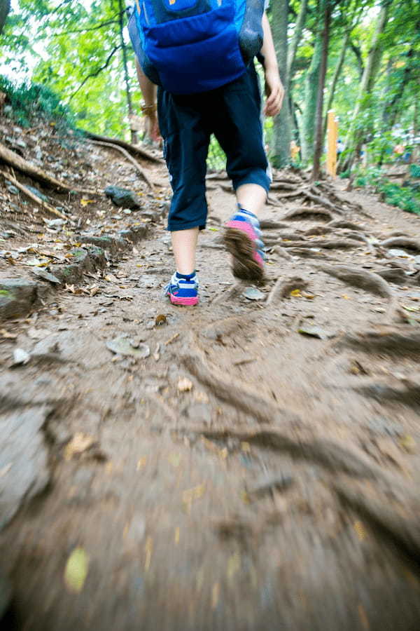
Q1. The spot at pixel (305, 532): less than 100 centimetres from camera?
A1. yes

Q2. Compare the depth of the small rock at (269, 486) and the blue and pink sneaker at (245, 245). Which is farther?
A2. blue and pink sneaker

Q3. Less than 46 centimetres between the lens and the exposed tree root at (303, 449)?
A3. no

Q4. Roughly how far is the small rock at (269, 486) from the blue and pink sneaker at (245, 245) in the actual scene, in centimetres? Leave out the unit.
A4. 75.6

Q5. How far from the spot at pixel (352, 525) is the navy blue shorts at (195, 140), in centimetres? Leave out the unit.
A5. 117.9

